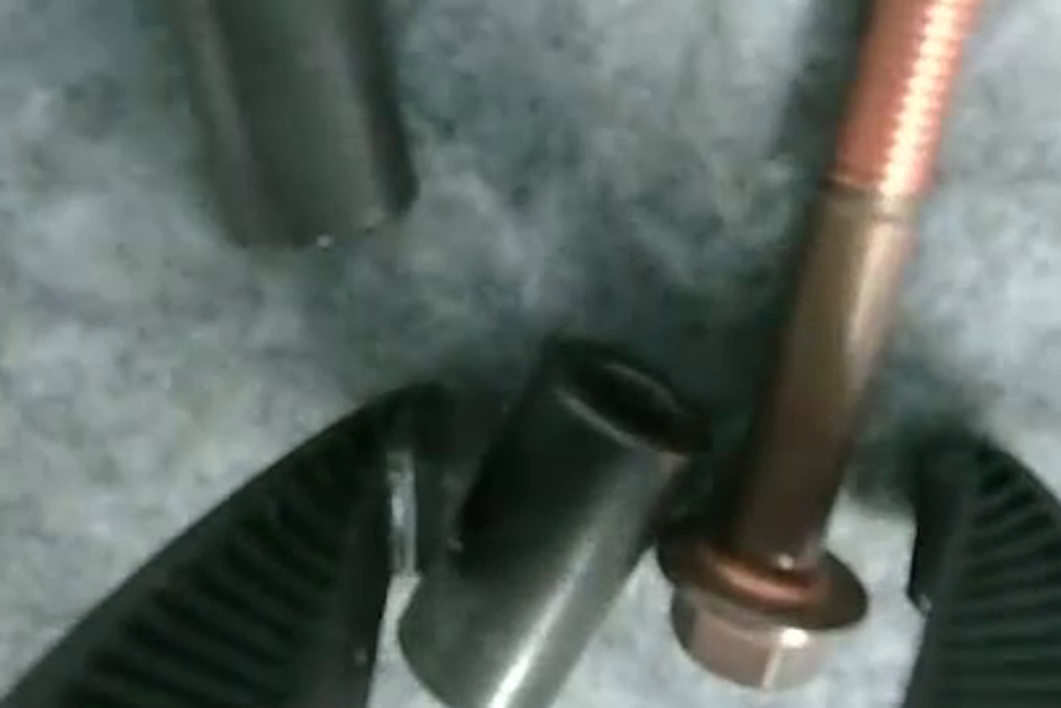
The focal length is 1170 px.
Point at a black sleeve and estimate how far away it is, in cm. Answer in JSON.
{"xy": [550, 531], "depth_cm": 11.7}
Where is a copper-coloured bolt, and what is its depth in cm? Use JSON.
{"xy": [855, 280], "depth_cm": 11.3}
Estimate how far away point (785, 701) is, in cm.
14.5
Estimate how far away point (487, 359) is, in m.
0.130
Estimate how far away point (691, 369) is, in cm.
12.7
